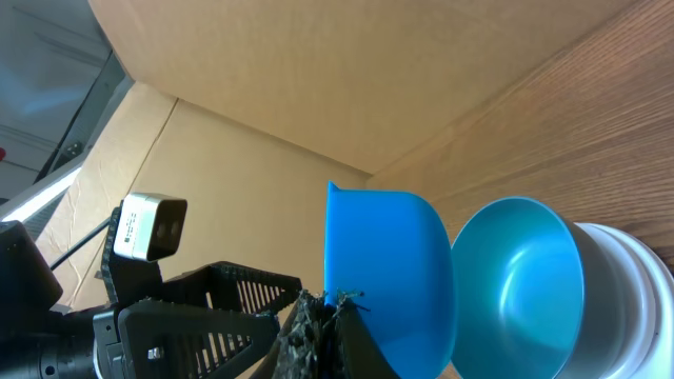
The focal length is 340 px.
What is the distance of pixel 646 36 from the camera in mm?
344

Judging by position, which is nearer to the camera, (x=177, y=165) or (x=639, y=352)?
(x=639, y=352)

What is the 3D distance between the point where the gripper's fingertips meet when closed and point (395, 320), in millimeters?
21

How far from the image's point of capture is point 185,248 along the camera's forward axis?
3.147ft

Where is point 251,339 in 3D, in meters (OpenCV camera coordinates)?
(-0.044, 0.081, 0.182)

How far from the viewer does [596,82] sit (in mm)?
381

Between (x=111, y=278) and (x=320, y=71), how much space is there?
0.526 metres

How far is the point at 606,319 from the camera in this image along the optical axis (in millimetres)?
223

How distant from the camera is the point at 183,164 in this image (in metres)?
1.010

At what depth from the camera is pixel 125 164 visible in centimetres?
98.4

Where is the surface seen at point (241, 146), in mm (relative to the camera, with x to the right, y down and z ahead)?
(-283, -125, 1047)

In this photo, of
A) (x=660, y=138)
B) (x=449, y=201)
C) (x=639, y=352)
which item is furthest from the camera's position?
(x=449, y=201)

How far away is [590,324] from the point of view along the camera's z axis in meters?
0.214

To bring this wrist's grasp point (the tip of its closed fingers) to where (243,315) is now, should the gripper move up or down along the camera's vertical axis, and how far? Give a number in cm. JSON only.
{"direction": "down", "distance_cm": 3.4}

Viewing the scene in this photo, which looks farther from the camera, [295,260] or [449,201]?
[295,260]

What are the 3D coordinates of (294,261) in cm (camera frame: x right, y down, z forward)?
(-11.8, 22.0, 101.6)

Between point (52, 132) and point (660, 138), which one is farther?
point (52, 132)

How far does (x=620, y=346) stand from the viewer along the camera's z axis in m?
0.234

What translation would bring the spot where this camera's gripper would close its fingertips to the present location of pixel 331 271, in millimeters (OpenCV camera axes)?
(-1, -8, 14)

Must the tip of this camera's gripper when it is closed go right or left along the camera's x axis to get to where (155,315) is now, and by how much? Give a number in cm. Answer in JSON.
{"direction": "left", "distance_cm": 9.1}

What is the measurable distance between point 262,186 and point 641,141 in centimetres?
87.9

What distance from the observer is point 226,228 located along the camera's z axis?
3.263 feet

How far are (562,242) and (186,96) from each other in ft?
2.985

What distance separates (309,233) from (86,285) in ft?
1.924

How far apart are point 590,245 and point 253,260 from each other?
87.4cm

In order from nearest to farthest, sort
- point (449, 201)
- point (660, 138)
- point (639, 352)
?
point (639, 352), point (660, 138), point (449, 201)

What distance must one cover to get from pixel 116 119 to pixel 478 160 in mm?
1015
